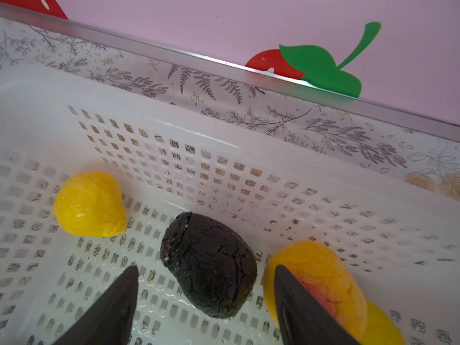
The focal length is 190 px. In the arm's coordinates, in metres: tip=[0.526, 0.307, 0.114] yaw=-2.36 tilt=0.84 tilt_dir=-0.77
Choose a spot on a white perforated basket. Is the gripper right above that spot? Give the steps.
White perforated basket: at (22, 89)
Spot straight below the gripper: (205, 270)
Error right in the image ≈ -0.114 m
Error up in the image ≈ 0.100 m
Image right, in the arm's axes = (cos(yaw), sin(yaw)) = (cos(-2.36), sin(-2.36)) = (-0.710, -0.704)
Image up, in the arm's axes = (-sin(yaw), cos(yaw)) = (0.704, -0.710)
Move = error right × image right + error up × image up = -0.114 × (-0.710, -0.704) + 0.100 × (0.704, -0.710) = (0.151, 0.009) m
Goal = tip + move = (0.526, 0.307) + (0.151, 0.009) = (0.677, 0.316) m
Length of the move = √(0.151² + 0.009²) = 0.151 m
Lined up (within 0.02 m)? 0.151 ≥ 0.02, so no
